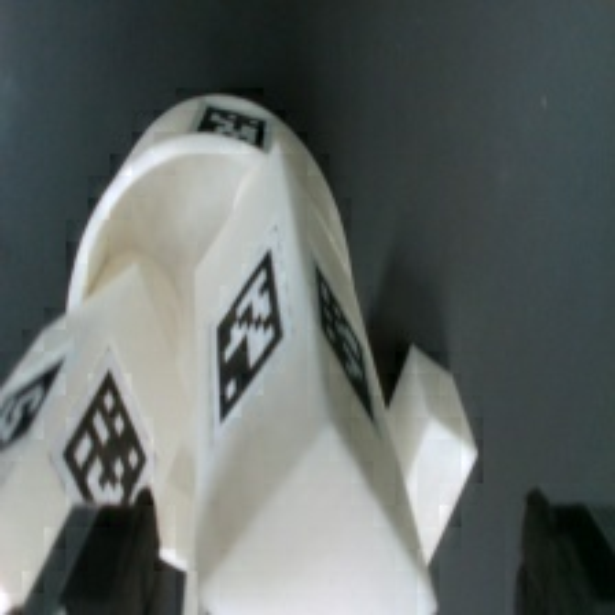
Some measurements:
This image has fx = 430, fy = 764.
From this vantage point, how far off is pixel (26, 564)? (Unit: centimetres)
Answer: Around 9.7 centimetres.
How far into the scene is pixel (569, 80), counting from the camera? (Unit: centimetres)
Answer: Around 15.6 centimetres.
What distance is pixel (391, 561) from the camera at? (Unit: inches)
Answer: Around 3.2 inches.
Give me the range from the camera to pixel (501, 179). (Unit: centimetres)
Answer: Around 16.4 centimetres.
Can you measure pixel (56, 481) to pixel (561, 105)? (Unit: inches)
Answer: Around 6.9 inches.
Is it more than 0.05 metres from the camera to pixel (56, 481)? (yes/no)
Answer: Yes.
